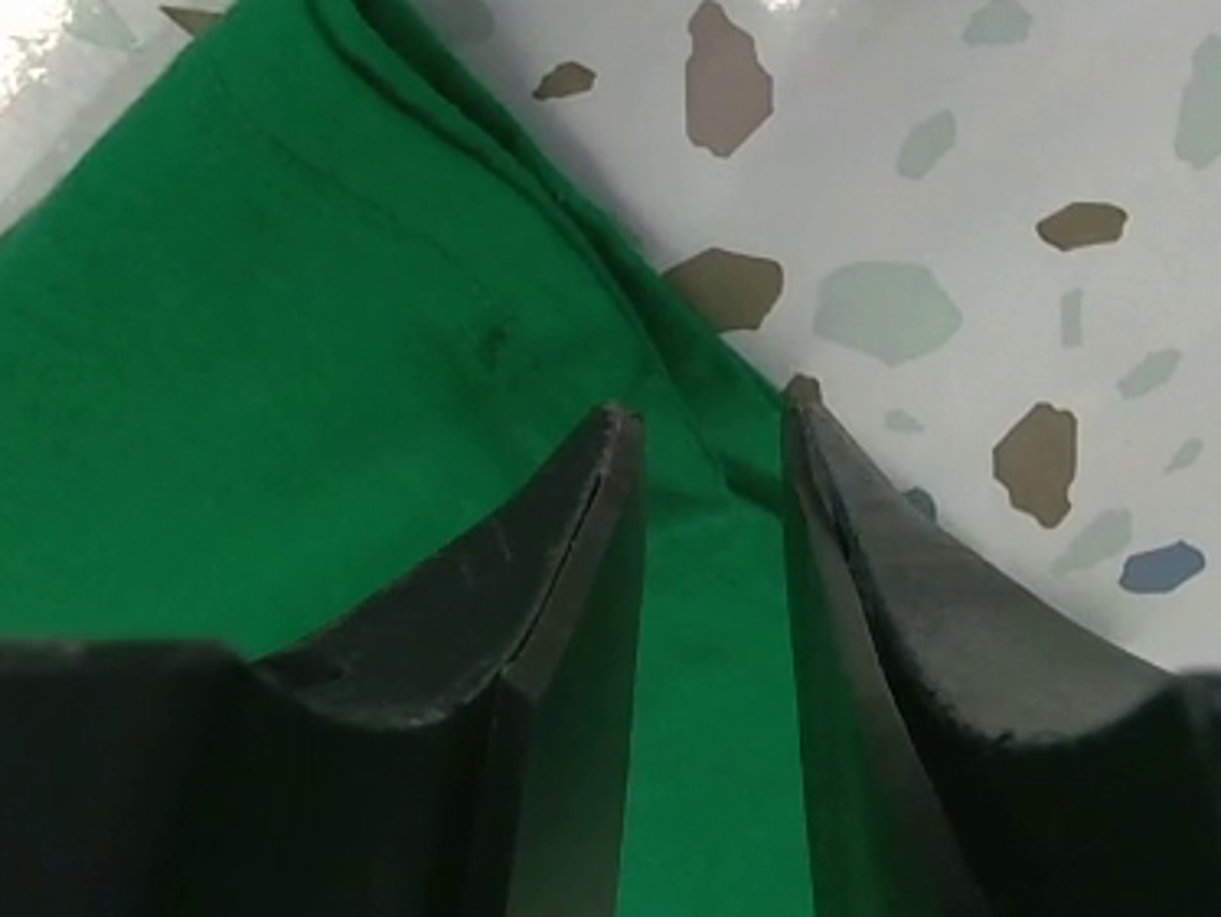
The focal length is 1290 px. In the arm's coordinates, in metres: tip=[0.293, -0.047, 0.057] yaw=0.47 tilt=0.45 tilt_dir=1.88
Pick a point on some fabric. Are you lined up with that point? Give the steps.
Fabric: pixel (315, 308)
Where the gripper would land: (687, 261)
Offset right in the image ≈ -0.054 m
Offset up in the image ≈ -0.003 m
Image right, in the arm's axes = (cos(yaw), sin(yaw)) = (cos(0.47), sin(0.47)) = (0.892, 0.453)
Image up, in the arm's axes = (-sin(yaw), cos(yaw)) = (-0.453, 0.892)
Move = offset right × image right + offset up × image up = -0.054 × (0.892, 0.453) + (-0.003) × (-0.453, 0.892) = (-0.047, -0.027) m
New position = tip + move = (0.293, -0.047) + (-0.047, -0.027) = (0.246, -0.074) m
Distance to move = √((-0.047)² + (-0.027)²) = 0.054 m
Lined up (within 0.02 m)? 0.054 ≥ 0.02, so no
